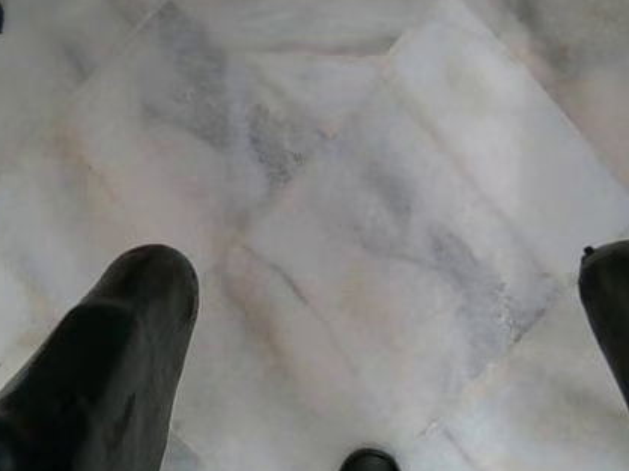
- What is the distance between the camera and the surface at x=581, y=72?
- Estimated at 64.0 centimeters.
- What's the camera's distance to the surface at x=482, y=137?
- About 64.0 centimeters from the camera.
- Tell me the distance from the viewpoint to the surface at x=346, y=127.
- 65.6 centimeters from the camera.
- At what distance from the camera does the surface at x=75, y=388 appear?
- Estimated at 6.3 centimeters.
- Find the depth of the surface at x=348, y=312.
- Estimated at 63.2 centimeters.
- Report the depth value at the surface at x=422, y=280.
- Maybe 62.8 centimeters.
- The surface at x=525, y=166 is how far from the camera?
- 63.2 centimeters, roughly.
- Could you tell me how far apart the surface at x=482, y=137 and the surface at x=422, y=280 really are?
- I get 16.3 centimeters.
